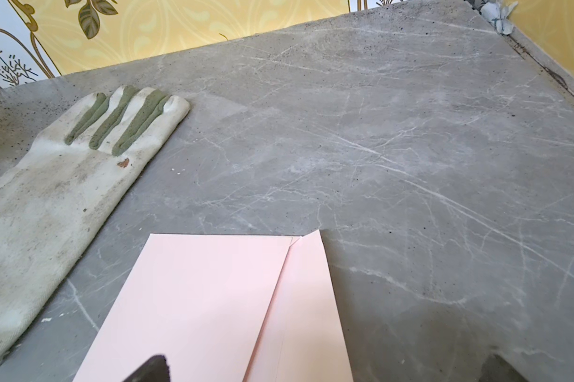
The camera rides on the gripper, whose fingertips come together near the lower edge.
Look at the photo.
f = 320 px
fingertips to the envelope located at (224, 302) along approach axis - 7.7 centimetres.
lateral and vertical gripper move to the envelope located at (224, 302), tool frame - 5.6 centimetres to the left / 5.0 centimetres down.
